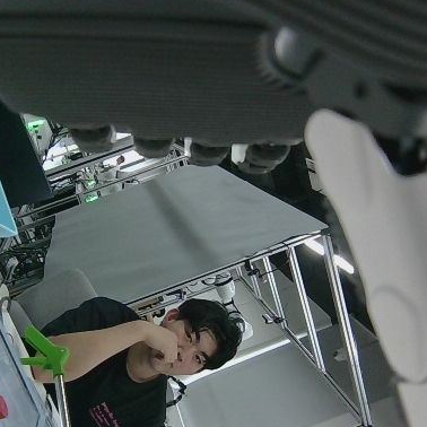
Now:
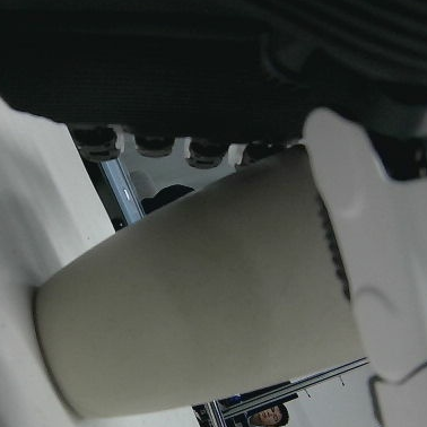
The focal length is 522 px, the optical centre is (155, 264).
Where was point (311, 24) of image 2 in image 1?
on the gripper
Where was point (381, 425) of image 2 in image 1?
on the gripper
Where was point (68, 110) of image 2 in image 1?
on the gripper
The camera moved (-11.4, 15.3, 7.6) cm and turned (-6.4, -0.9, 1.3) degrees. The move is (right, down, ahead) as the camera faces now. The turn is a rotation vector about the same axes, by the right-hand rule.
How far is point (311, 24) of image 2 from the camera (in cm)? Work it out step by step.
Match in image 1: it moves with the camera, so can't triangulate
Depth by eye ≈ 6.0 cm
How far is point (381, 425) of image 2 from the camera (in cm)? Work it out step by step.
Match in image 1: it moves with the camera, so can't triangulate
Depth by eye ≈ 9.8 cm
